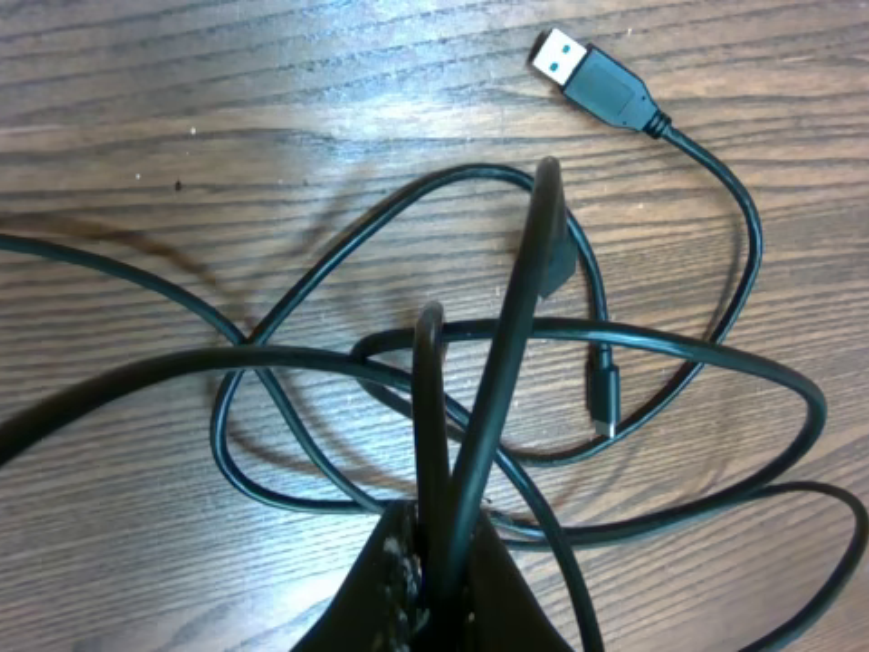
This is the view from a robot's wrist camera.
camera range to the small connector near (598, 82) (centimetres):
17.7
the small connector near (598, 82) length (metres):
0.048
